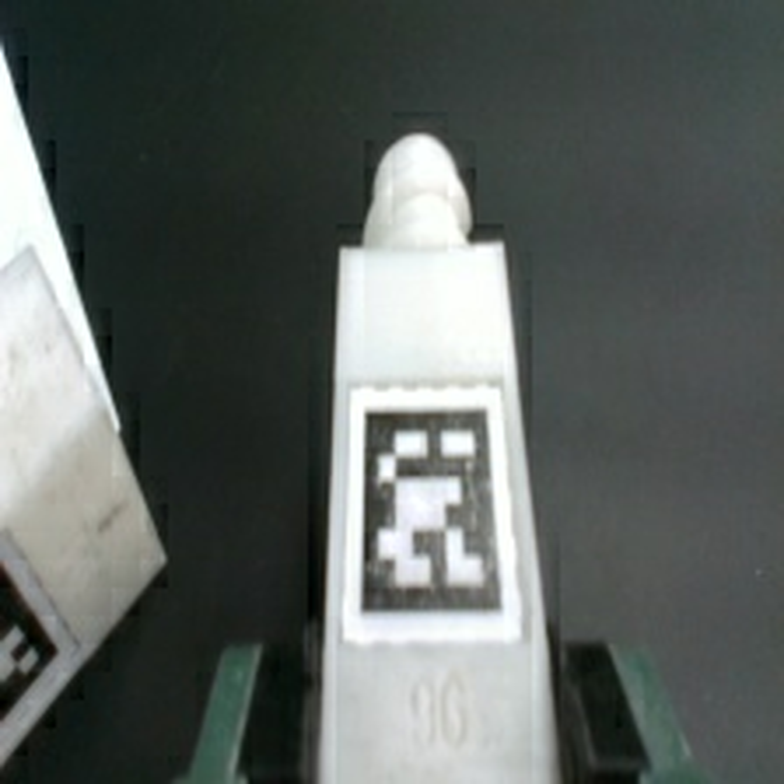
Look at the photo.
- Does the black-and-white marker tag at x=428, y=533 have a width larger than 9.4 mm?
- yes
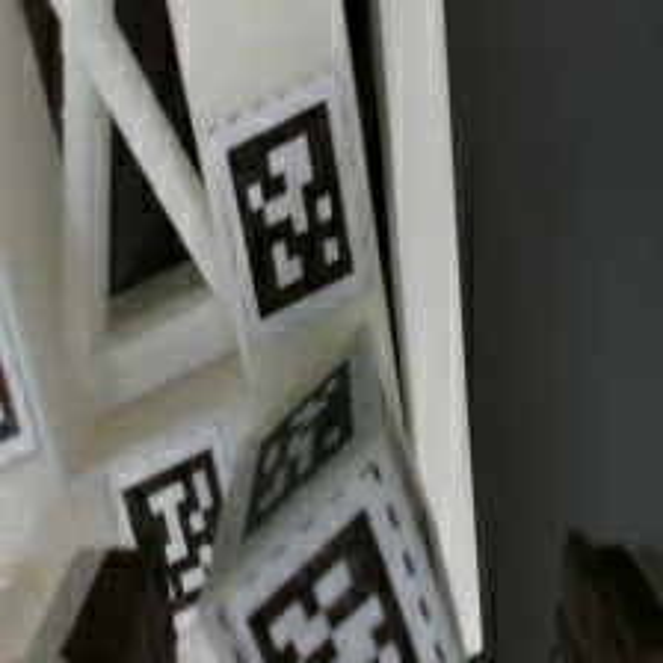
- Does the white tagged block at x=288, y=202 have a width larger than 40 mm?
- no
